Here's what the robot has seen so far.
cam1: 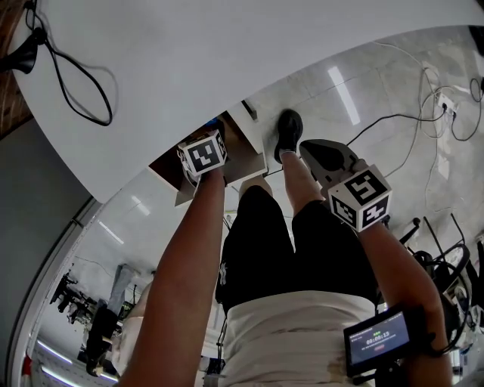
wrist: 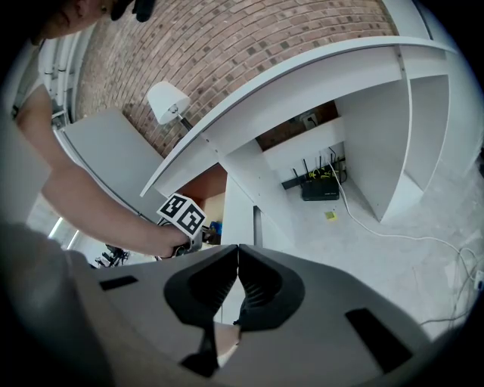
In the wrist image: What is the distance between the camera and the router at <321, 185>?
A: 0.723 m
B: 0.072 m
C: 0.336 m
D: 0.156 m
A
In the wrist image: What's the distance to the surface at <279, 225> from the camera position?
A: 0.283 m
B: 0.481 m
B
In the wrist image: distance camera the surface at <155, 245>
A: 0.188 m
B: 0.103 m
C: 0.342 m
A
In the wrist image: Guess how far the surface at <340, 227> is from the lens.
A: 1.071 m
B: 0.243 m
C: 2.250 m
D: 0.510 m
D
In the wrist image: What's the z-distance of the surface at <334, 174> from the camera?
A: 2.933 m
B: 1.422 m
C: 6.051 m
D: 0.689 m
D
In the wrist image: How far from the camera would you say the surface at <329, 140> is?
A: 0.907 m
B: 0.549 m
B
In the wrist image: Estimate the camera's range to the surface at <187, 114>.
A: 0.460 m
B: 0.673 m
B
